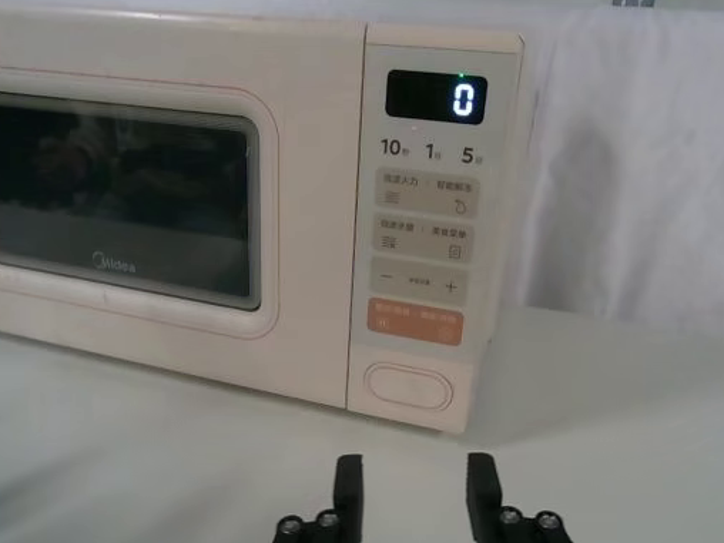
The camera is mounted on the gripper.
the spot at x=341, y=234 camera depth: 13.4in
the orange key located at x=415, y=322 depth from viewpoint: 13.5in
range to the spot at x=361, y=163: 12.6in
